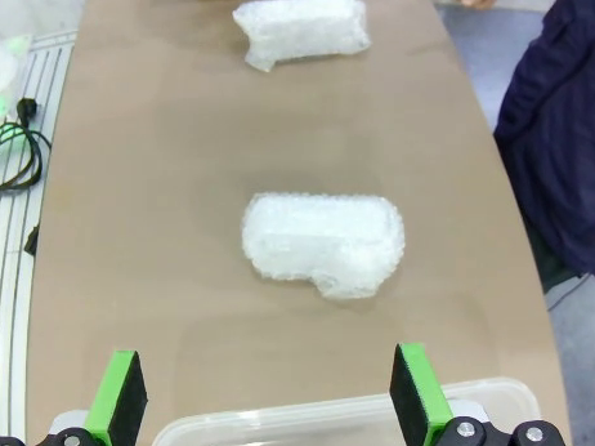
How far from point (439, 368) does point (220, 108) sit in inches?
16.44

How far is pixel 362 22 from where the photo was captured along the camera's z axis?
0.622m

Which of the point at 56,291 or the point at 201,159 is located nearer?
the point at 56,291

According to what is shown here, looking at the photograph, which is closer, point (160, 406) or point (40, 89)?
point (160, 406)

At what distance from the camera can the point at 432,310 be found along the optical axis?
1.607 feet

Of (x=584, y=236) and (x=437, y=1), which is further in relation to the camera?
(x=437, y=1)

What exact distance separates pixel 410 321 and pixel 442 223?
0.413ft

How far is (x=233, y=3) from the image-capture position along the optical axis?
27.76 inches

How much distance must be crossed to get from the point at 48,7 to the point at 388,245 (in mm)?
1982

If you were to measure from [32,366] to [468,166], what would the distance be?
0.575m

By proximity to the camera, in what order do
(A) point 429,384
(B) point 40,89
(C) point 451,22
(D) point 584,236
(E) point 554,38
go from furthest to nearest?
(C) point 451,22
(B) point 40,89
(D) point 584,236
(E) point 554,38
(A) point 429,384

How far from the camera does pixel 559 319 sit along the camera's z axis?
4.552 ft

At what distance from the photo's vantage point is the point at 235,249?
518 millimetres

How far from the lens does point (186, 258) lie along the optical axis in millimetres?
511

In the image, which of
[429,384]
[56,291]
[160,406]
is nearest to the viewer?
[429,384]

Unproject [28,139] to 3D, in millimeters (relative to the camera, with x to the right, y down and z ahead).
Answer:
(-467, -148, 720)

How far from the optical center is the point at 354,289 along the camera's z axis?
1.503 ft

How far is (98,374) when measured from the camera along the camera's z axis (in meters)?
0.451

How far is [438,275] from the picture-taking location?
1.667ft

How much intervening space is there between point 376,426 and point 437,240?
0.218 meters

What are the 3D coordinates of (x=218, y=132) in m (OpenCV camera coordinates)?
(-0.100, -0.116, 0.588)

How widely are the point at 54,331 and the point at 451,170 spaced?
511mm

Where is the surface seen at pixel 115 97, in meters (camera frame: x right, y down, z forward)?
(-0.257, -0.180, 0.616)
